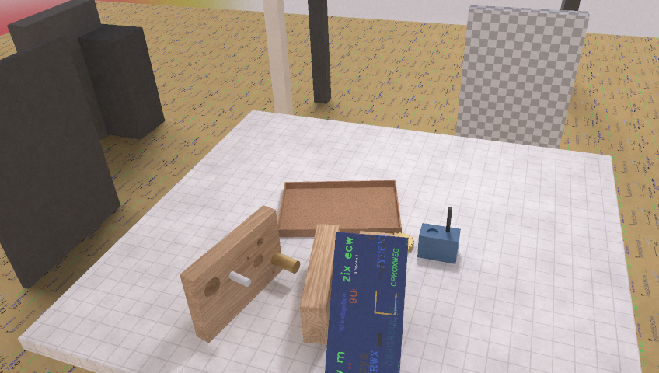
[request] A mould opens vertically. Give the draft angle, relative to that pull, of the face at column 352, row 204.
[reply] 90 deg
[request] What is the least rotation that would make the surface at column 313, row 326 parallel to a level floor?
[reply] 90 deg
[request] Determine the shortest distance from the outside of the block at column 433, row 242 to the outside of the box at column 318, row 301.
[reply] 14.0cm
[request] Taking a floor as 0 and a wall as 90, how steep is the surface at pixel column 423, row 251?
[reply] 90 deg
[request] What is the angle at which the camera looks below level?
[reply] 34 deg
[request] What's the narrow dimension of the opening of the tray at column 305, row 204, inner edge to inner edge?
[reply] 15.9cm
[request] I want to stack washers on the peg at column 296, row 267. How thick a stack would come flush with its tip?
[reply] 4.5cm
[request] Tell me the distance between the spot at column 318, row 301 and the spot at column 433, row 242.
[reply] 26.4cm
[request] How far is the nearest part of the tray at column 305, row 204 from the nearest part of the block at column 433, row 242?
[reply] 4.2cm
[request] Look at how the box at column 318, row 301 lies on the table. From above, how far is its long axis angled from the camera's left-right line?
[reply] 84 deg
